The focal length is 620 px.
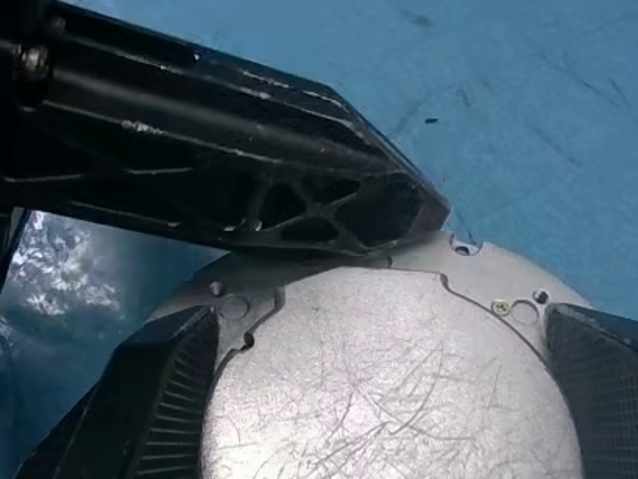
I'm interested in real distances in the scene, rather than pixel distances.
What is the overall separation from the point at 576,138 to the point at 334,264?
0.386 feet

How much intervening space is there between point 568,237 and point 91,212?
0.127 meters

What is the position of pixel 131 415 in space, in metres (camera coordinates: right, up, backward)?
(-0.021, -0.020, -0.069)

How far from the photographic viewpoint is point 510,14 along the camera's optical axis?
0.740 ft

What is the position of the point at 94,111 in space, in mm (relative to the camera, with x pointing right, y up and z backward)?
(-29, 16, -79)

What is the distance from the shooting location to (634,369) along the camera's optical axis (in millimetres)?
77

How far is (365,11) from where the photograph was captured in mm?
217

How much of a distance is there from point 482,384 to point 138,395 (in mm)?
50

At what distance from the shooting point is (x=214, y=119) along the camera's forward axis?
0.087 m

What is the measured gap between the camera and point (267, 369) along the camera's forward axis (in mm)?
93

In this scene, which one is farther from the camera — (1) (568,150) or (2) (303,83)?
(1) (568,150)

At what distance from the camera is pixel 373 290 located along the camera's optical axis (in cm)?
10.2

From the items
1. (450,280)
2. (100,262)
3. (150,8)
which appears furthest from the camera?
(150,8)

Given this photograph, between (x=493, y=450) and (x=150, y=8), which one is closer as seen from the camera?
(x=493, y=450)

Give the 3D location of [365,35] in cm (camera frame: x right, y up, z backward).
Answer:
(1.6, 6.9, -20.9)

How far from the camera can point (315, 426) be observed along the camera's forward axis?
0.087 m

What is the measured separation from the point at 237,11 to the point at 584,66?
12.0 centimetres

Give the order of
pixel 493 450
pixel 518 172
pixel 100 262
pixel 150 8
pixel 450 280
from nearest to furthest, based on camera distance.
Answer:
1. pixel 493 450
2. pixel 450 280
3. pixel 100 262
4. pixel 518 172
5. pixel 150 8

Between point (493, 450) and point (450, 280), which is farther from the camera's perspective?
point (450, 280)

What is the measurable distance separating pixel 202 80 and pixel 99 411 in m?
0.048

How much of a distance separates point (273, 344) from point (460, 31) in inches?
6.29

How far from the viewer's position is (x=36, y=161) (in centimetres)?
8.2

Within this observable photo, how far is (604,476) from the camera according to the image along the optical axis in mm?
82
